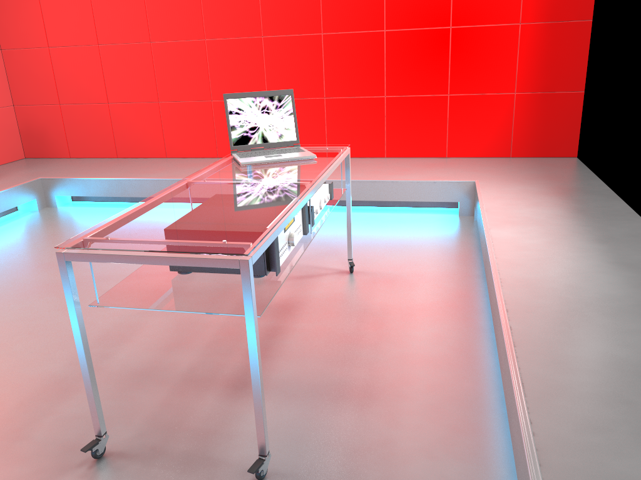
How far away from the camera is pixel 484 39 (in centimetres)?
419

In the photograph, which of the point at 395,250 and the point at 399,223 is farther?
the point at 399,223

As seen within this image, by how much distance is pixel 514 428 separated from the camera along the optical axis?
150cm

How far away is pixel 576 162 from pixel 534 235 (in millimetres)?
1815

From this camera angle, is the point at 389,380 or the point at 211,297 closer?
the point at 211,297

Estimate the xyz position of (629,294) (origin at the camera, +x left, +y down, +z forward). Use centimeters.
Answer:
(-114, 20, 205)

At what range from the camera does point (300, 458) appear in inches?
65.7

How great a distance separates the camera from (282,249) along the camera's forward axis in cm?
183

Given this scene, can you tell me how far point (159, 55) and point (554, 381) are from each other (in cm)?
429

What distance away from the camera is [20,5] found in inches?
192

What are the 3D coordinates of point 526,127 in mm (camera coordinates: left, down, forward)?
(-1610, -882, 4334)

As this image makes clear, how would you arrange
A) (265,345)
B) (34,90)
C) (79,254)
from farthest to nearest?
(34,90), (265,345), (79,254)

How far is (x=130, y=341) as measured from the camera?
2.39 metres

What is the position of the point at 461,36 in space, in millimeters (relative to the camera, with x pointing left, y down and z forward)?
(-1072, -1547, 4216)

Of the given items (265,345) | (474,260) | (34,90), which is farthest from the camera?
(34,90)

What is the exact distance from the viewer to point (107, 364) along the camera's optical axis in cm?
223

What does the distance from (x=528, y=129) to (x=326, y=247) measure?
2.06 m

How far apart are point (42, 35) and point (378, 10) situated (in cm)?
299

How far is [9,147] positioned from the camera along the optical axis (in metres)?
5.20

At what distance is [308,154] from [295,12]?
94.3 inches

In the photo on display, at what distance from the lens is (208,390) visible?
2.02 meters

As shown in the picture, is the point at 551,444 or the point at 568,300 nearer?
the point at 551,444

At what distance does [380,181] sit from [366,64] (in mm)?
1119
